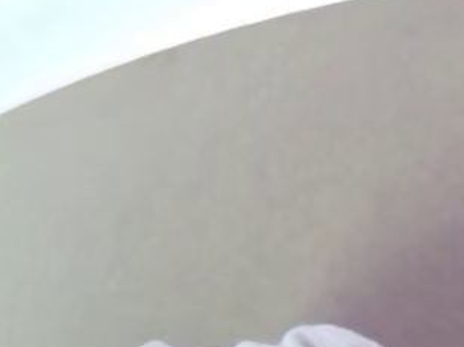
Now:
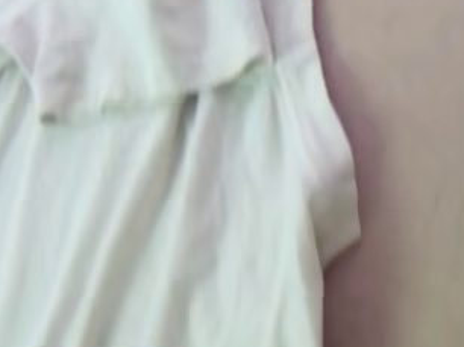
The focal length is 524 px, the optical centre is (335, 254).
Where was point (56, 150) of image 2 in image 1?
out of view
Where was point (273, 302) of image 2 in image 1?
out of view
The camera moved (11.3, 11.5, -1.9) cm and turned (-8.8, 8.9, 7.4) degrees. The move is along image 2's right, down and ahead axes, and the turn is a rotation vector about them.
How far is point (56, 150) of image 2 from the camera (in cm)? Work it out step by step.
Same point in image 1: out of view, so can't triangulate
Depth by eye ≈ 27.1 cm
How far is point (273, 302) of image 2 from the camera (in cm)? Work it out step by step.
Same point in image 1: out of view, so can't triangulate
Depth by eye ≈ 23.1 cm
